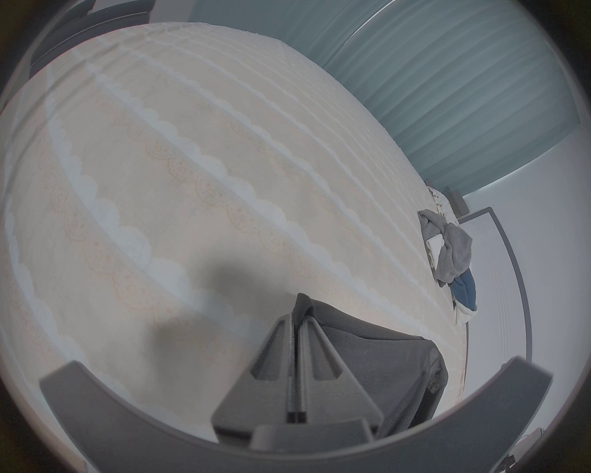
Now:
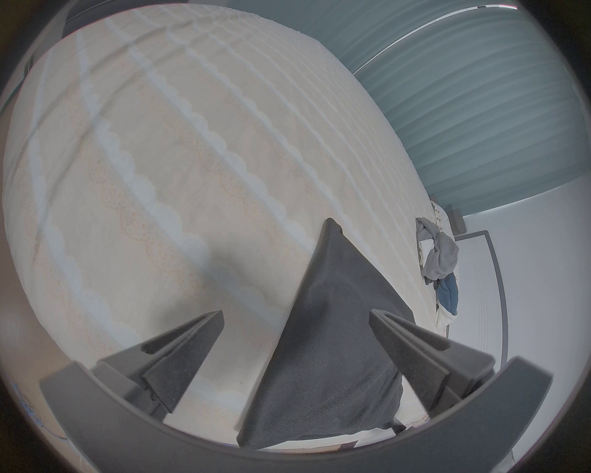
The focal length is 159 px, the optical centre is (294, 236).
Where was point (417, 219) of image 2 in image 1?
[420, 213]
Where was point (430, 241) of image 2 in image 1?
[439, 237]
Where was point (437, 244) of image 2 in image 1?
[447, 240]
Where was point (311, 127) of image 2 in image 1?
[250, 122]
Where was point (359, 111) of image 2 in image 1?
[331, 99]
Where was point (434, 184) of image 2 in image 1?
[428, 168]
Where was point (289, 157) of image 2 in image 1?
[199, 176]
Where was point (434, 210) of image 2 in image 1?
[433, 195]
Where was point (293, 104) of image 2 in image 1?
[222, 99]
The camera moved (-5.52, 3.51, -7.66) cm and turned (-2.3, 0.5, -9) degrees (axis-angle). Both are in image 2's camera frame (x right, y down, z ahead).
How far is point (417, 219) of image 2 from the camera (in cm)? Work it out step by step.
In image 1: (420, 213)
Lens distortion: too large to triangulate
Depth ~ 49.9 cm
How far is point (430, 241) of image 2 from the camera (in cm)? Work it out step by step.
In image 1: (439, 237)
Lens distortion: too large to triangulate
Depth ~ 43.2 cm
